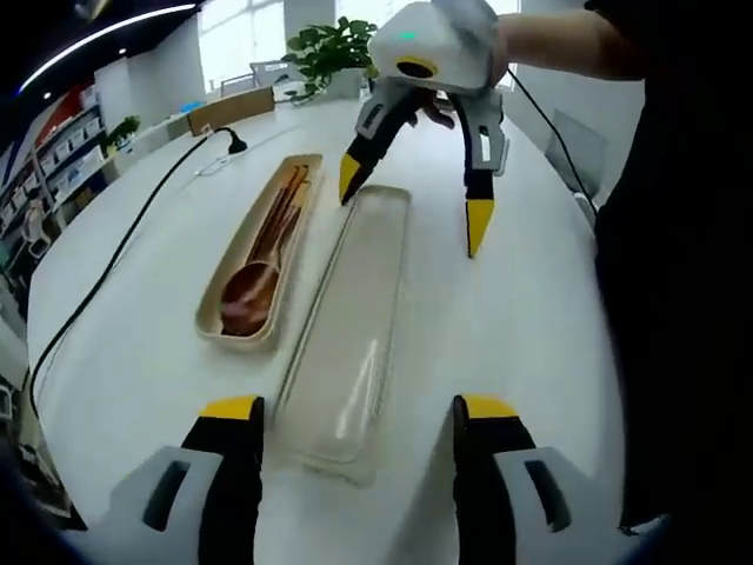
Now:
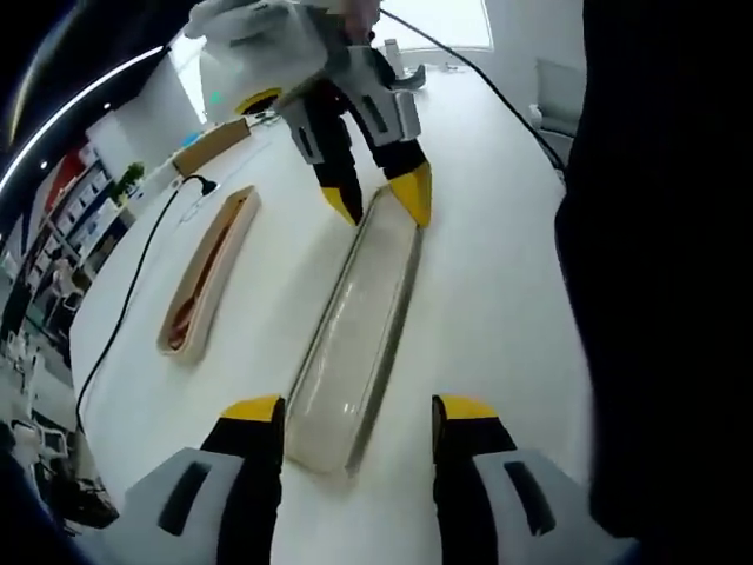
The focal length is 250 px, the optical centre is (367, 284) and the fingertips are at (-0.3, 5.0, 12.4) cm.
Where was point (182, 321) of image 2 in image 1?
[242, 297]
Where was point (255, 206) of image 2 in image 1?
[323, 175]
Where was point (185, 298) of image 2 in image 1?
[237, 265]
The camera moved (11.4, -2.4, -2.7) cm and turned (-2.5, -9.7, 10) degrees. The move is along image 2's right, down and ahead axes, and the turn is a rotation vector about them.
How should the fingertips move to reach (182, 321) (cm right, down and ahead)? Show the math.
Same point in image 1: (242, 297)
Lens distortion: too large to triangulate
Estimated depth ≈ 17.8 cm
Right of the camera ≈ -16.6 cm
Down from the camera ≈ 3.4 cm
Offset = (right, down, depth) − fingertips = (-16.6, 3.4, 17.8) − (-0.3, 5.0, 12.4) = (-16.3, -1.6, 5.4) cm
Between the fingers? no
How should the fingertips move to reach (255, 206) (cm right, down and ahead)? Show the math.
Same point in image 1: (323, 175)
Lens distortion: too large to triangulate
Estimated depth ≈ 28.8 cm
Right of the camera ≈ -14.3 cm
Down from the camera ≈ -10.0 cm
Offset = (right, down, depth) − fingertips = (-14.3, -10.0, 28.8) − (-0.3, 5.0, 12.4) = (-14.0, -15.0, 16.4) cm
Between the fingers? no
